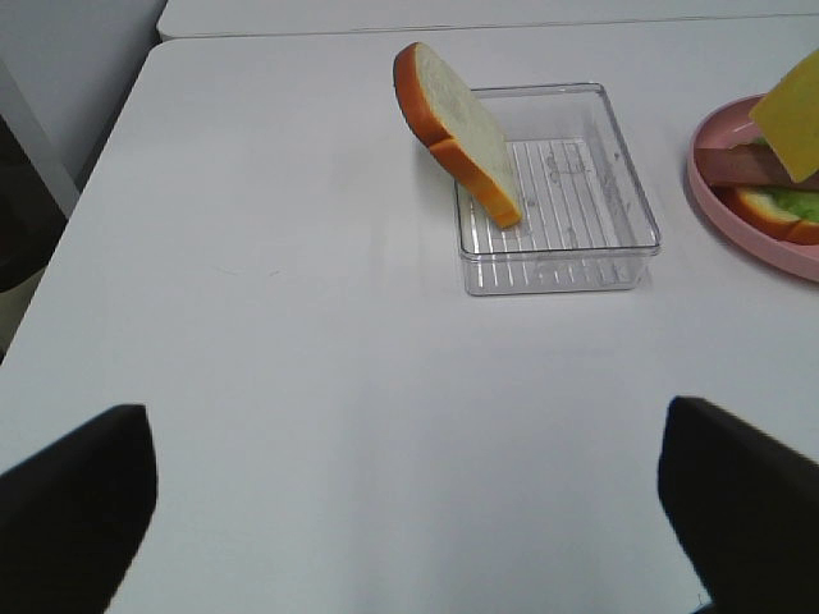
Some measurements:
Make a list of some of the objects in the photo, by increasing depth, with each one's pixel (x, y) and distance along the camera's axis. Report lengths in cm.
1. bread slice: [437, 105], 43.2 cm
2. yellow cheese slice: [787, 117], 46.5 cm
3. bread slice: [755, 206], 46.9 cm
4. brown meat slice: [751, 164], 48.4 cm
5. pink plate: [728, 125], 54.4 cm

